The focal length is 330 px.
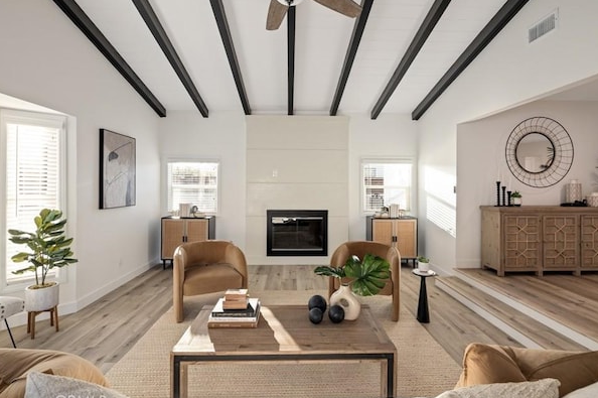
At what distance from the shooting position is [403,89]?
522 cm

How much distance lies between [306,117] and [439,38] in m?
2.59

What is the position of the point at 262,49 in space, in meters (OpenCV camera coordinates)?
(-0.48, -1.95, 4.27)

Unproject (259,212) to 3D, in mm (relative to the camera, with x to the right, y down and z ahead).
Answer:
(-734, 238, 6049)

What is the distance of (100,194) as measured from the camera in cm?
409

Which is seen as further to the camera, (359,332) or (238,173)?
(238,173)

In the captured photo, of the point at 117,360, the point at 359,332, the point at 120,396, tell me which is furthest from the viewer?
the point at 117,360

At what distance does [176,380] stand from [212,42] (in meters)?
3.74

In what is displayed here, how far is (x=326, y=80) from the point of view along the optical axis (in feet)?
16.5

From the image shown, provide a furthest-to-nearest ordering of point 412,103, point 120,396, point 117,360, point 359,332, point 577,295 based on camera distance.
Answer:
point 412,103
point 577,295
point 117,360
point 359,332
point 120,396

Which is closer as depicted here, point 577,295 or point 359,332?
point 359,332

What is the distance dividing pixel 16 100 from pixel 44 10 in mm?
947

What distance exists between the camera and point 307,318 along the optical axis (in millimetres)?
2419

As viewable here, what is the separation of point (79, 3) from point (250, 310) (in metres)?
3.57

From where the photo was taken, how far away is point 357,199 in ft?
20.4

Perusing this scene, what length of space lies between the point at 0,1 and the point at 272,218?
437cm

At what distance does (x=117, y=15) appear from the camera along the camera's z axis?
354cm

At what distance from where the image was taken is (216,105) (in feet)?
19.4

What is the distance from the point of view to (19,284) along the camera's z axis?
3384 millimetres

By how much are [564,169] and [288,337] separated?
4.93m

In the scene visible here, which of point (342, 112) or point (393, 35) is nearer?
point (393, 35)

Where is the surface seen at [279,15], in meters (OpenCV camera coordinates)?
(-0.18, -1.63, 2.90)

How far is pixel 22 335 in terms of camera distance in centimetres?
305
